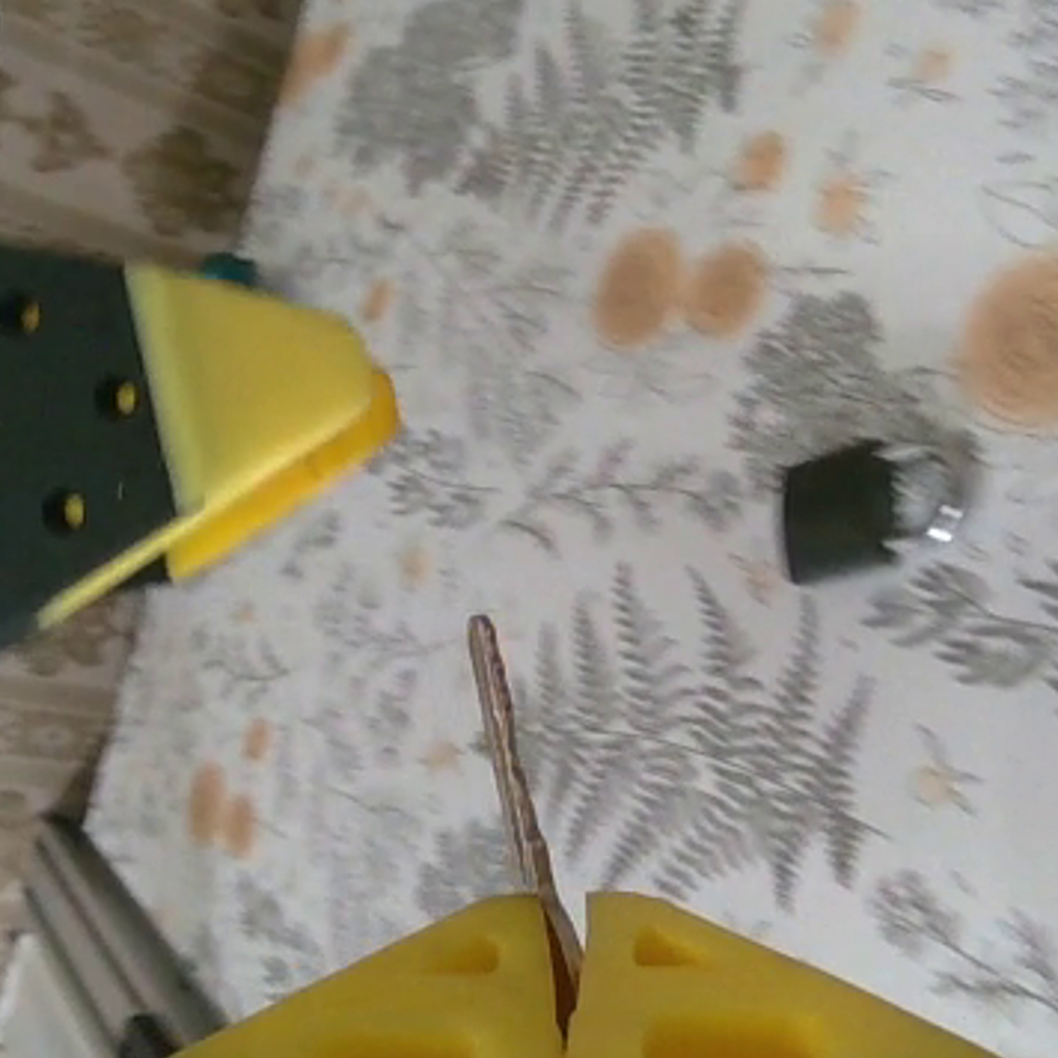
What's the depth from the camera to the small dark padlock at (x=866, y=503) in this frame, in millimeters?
~277 millimeters
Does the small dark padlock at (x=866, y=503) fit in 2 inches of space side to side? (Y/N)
Y
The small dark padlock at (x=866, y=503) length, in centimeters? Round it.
~5 centimeters
